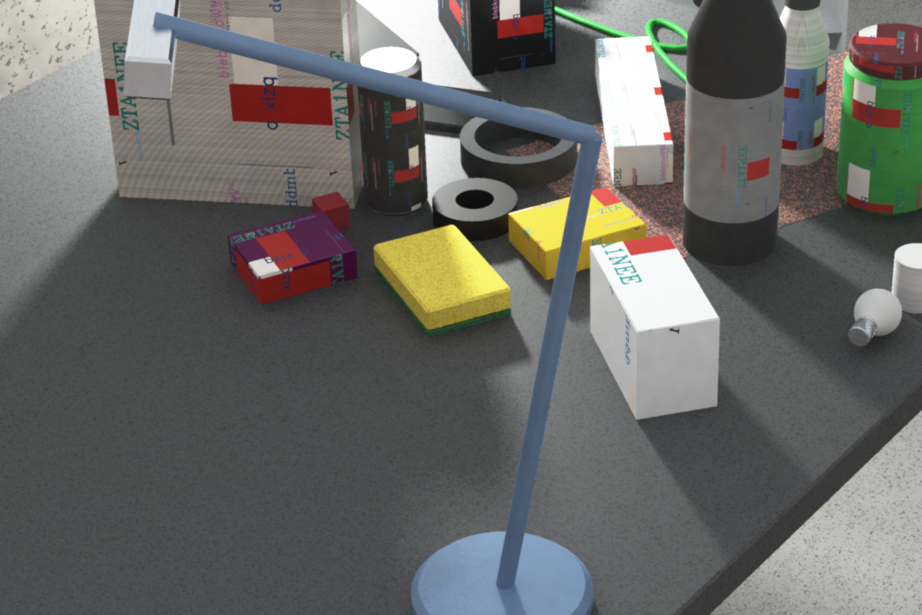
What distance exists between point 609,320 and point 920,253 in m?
0.258

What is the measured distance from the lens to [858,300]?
1764mm

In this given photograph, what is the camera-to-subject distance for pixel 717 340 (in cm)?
167.0

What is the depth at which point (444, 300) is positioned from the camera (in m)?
1.787

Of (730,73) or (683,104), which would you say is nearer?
(730,73)

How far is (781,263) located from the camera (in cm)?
186.3

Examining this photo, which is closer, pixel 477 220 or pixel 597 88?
pixel 477 220

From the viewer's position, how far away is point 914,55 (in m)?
1.853

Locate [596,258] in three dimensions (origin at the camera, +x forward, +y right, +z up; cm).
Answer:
(173.4, 10.1, 3.7)

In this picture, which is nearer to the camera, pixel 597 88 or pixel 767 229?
pixel 767 229

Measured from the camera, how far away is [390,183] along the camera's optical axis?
192.4cm

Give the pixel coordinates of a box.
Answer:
(292,256)

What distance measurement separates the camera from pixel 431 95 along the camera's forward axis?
4.306 ft

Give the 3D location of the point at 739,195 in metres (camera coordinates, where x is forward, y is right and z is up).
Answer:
(1.826, 0.218, 0.088)

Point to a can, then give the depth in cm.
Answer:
(392,138), 190.1 cm

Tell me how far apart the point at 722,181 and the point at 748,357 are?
15.2 centimetres

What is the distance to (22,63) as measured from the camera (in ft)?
7.066

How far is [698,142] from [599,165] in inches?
7.82

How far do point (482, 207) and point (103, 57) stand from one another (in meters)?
0.335
